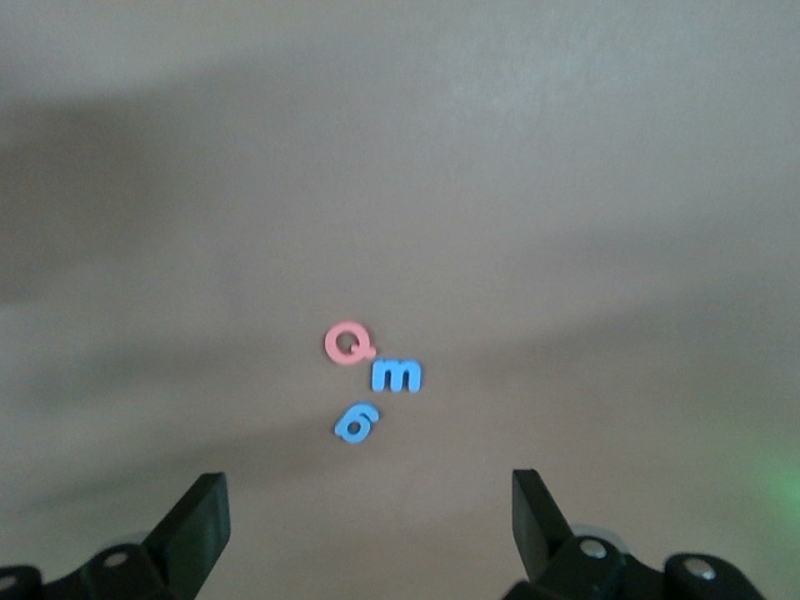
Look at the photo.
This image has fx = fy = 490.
[request] Tell me how wide the pink letter at (363, 350) is.
1: 9.1 centimetres 2: 14.8 centimetres 3: 5.6 centimetres 4: 3.4 centimetres
[reply] 4
[request] Let me know the depth of the blue letter at (393, 368).
1: 70.5 centimetres 2: 136.1 centimetres 3: 262.7 centimetres 4: 36.5 centimetres
[reply] 4
